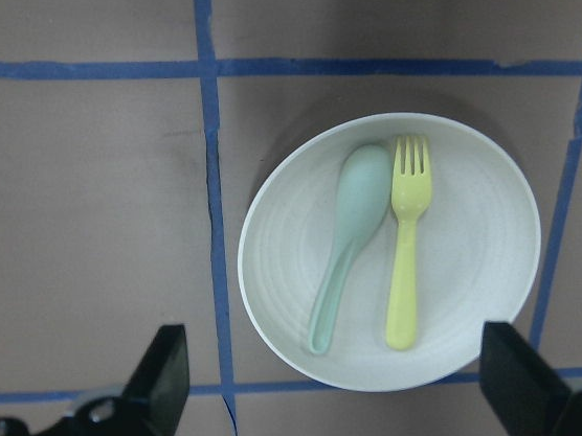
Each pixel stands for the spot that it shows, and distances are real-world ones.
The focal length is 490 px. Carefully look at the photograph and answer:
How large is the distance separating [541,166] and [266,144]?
0.606 feet

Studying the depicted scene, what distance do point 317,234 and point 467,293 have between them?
0.400 feet

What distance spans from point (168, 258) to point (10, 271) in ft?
0.34

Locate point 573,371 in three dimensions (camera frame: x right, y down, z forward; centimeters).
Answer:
(22.7, 12.4, 38.9)

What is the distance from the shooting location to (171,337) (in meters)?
0.13

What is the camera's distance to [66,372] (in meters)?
0.36

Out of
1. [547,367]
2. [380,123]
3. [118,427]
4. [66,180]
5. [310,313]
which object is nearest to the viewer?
[118,427]

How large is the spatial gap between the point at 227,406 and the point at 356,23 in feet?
0.95

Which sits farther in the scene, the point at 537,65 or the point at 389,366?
the point at 389,366

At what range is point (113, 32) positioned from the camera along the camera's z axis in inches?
11.03

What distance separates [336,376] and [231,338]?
8.0 cm

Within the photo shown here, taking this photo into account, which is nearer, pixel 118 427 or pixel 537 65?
pixel 118 427

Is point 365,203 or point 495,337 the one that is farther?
point 365,203

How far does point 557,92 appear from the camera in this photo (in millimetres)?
308

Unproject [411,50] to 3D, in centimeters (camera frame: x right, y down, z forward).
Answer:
(7.3, -10.1, 29.3)

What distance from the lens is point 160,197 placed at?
0.32 metres

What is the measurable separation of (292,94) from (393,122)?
0.207ft

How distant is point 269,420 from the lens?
389mm

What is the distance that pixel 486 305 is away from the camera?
0.35m

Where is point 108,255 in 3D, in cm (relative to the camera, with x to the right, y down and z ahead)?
(-12.2, 2.5, 32.9)

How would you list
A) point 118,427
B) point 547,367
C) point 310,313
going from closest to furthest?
point 118,427, point 547,367, point 310,313

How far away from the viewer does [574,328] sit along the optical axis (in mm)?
375

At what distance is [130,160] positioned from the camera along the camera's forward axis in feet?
1.01
